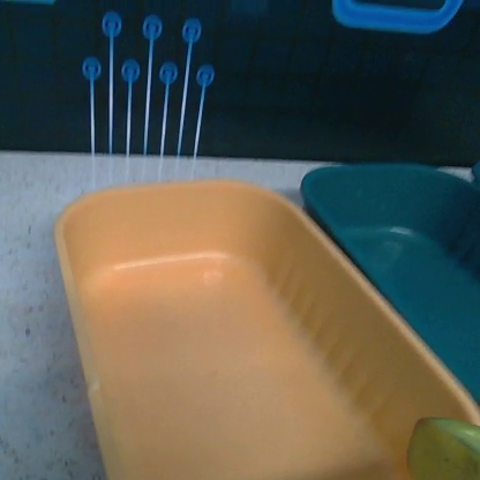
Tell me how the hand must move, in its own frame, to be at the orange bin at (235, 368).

right: 3.2 centimeters, then down: 10.3 centimeters, then forward: 15.3 centimeters

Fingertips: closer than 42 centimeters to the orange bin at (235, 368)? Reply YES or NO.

YES

